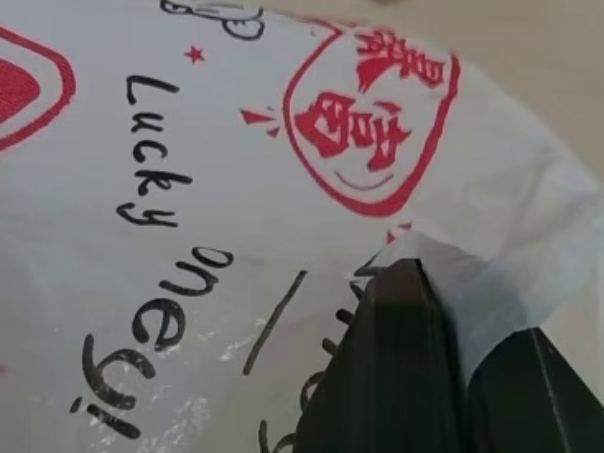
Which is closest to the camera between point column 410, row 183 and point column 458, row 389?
Point column 458, row 389.
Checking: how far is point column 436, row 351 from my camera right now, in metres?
~0.069 m.
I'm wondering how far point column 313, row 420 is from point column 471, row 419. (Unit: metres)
~0.016 m.
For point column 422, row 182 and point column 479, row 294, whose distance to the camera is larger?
Point column 422, row 182.
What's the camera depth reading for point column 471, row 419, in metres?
~0.063 m.
